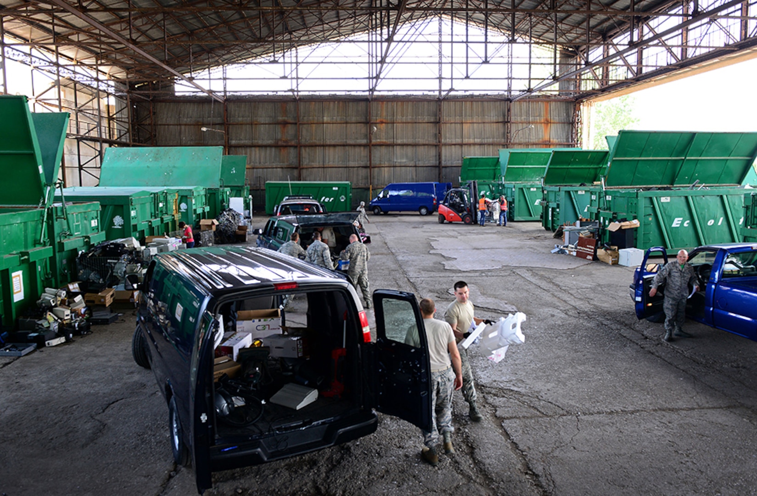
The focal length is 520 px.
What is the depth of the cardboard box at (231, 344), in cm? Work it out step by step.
Edges: (216, 355), (251, 333)
Real size ≈ 39.5 cm
Size in pixels = √((251 − 216)² + (355 − 333)²) = 41 px
Depth = focal length × real size / size in pixels = 520 × 39.5 / 41 = 501.0 cm
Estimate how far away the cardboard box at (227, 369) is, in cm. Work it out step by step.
Edges: (213, 368), (240, 368)
Real size ≈ 24.5 cm
Size in pixels = 240 − 213 = 27 px
Depth = focal length × real size / size in pixels = 520 × 24.5 / 27 = 471.9 cm
